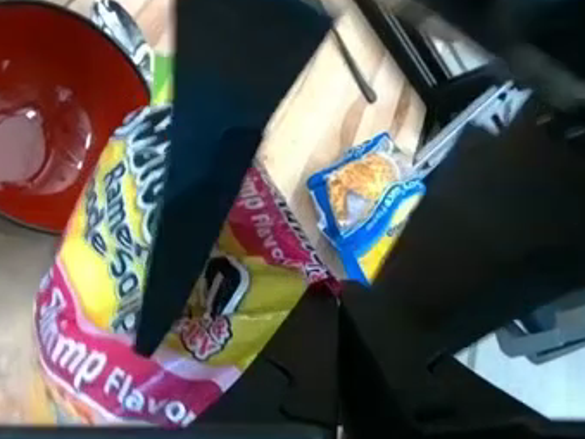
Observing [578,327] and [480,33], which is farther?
[578,327]

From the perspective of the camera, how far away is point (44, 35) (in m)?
0.268

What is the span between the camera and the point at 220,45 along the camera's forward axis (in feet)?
0.246

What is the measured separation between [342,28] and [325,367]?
22.31 inches

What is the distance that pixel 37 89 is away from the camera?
0.917ft

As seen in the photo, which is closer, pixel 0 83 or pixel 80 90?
pixel 0 83

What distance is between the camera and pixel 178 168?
0.088 m

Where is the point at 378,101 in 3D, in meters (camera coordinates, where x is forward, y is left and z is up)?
(0.617, -0.095, 0.131)

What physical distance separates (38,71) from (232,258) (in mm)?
223

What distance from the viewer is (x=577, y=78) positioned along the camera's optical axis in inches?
3.52

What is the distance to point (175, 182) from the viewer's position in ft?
0.293

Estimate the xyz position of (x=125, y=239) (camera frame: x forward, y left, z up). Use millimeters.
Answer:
(111, 33, -4)

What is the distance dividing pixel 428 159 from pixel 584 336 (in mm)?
1152

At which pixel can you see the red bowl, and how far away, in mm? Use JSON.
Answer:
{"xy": [26, 116], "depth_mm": 277}

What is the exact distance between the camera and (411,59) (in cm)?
66.7

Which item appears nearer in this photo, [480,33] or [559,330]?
[480,33]

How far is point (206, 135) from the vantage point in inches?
3.36

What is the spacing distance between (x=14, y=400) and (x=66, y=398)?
0.195m
